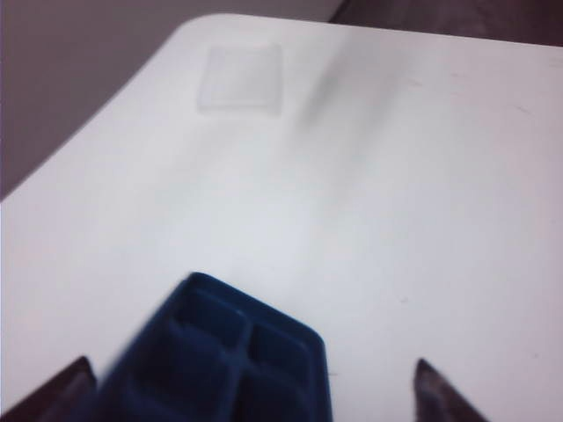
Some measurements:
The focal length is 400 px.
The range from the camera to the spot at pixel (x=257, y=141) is 11.9 inches.
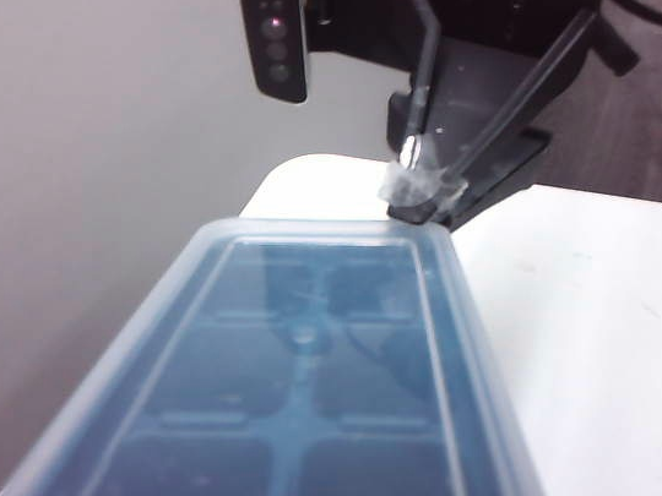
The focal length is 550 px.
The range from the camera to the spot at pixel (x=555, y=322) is 14.6 inches.
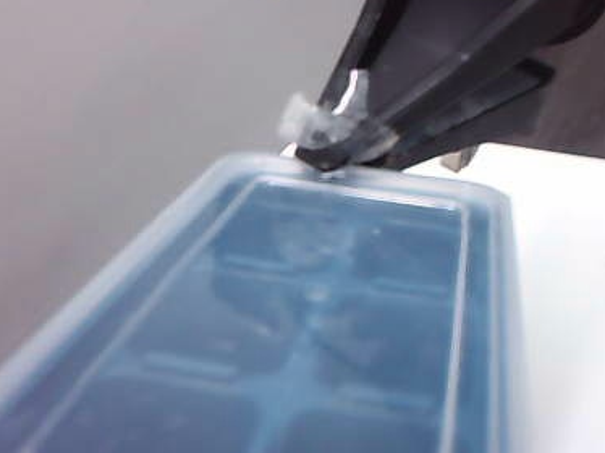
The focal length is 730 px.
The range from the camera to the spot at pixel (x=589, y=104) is 76.3 inches.
